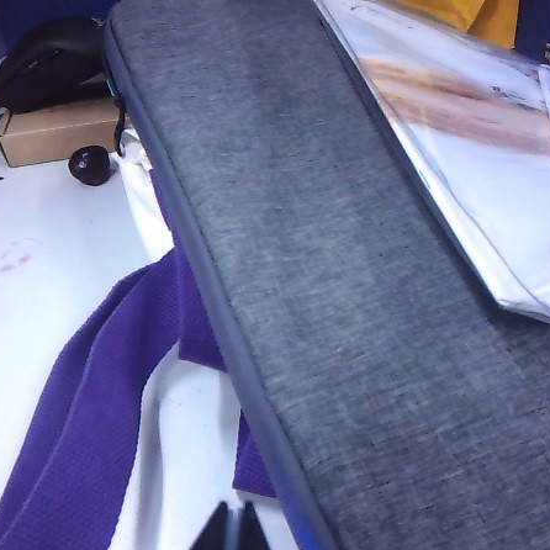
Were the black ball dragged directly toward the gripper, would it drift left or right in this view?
right
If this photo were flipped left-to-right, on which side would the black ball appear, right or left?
right
